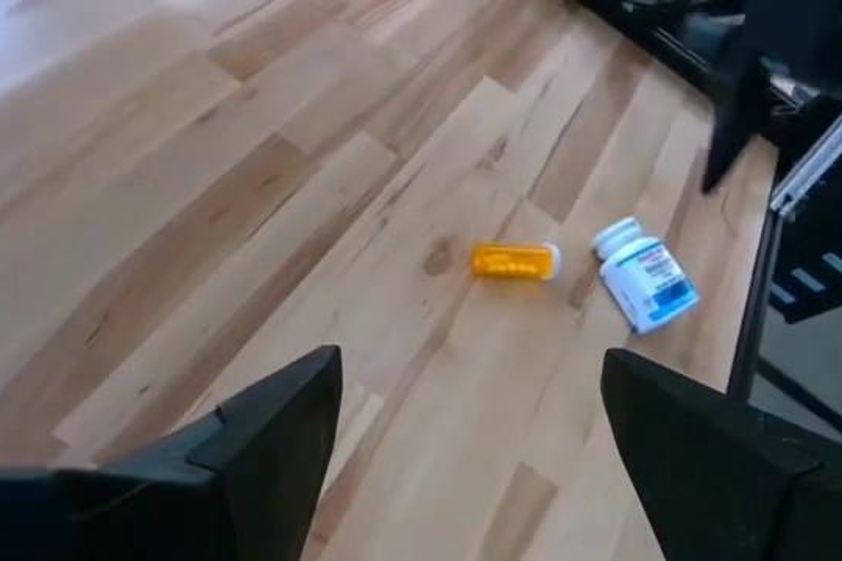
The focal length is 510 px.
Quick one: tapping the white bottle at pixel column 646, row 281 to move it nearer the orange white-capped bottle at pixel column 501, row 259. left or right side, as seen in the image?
right
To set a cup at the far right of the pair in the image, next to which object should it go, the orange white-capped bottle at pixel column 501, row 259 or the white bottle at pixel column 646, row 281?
the white bottle
